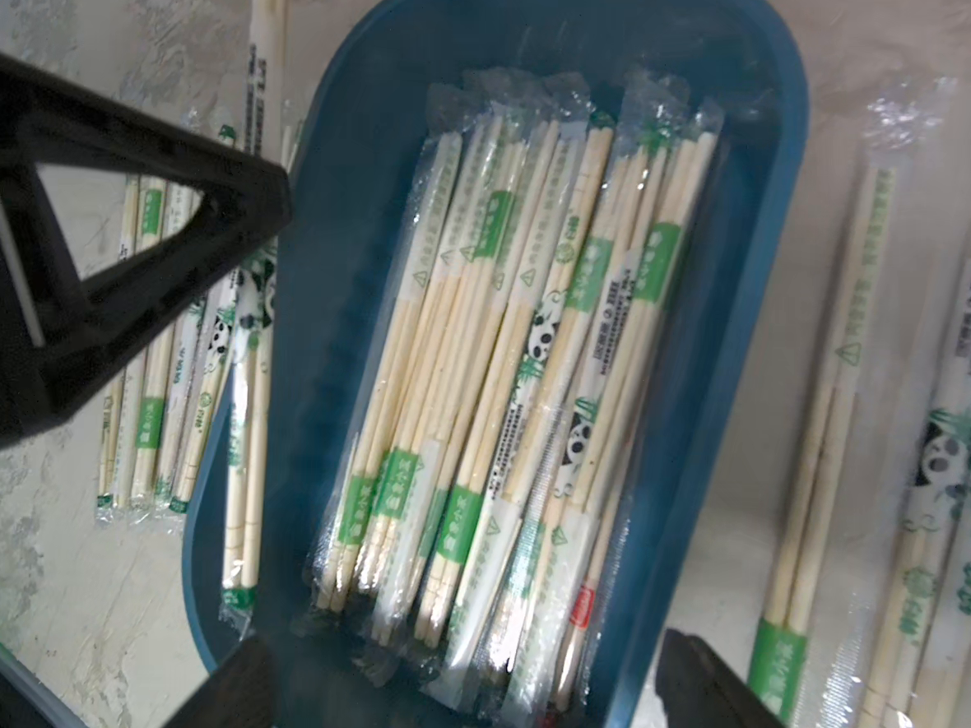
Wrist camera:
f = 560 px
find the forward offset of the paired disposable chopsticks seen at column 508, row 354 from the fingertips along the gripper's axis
13.7 centimeters.

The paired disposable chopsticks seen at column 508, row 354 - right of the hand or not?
Yes.

